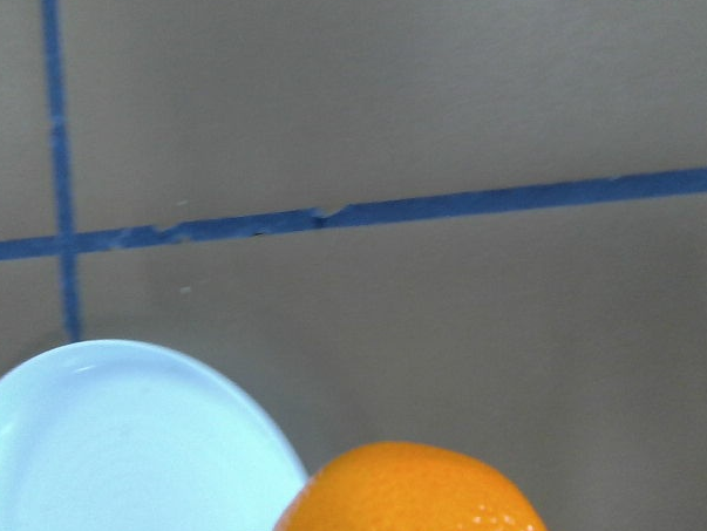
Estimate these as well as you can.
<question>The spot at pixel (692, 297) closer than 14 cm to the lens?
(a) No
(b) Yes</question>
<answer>a</answer>
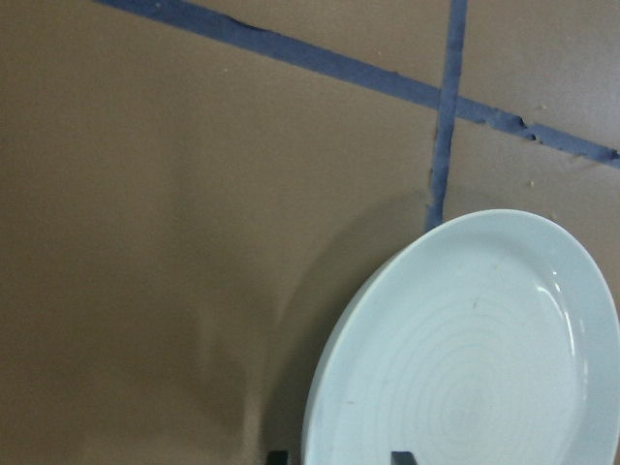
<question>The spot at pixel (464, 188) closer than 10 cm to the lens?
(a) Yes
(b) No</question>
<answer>b</answer>
